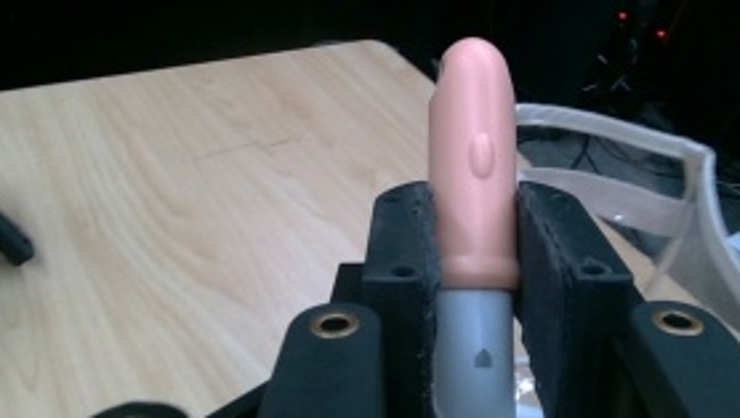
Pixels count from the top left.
**Question:** the depth at the pink-capped marker seen at (472, 171)?
**Answer:** 100 millimeters

**Question:** Tell me how far into the scene point (616, 62) sits, measured from the camera.
**Answer:** 1835 millimeters

**Question:** How far would I have to move to get from the pink-capped marker seen at (472, 171) to point (17, 94) in a straight line?
**Answer:** 576 millimeters

**Question:** Checking: how far is point (381, 91) from my camera right now?
**Answer:** 664 millimeters

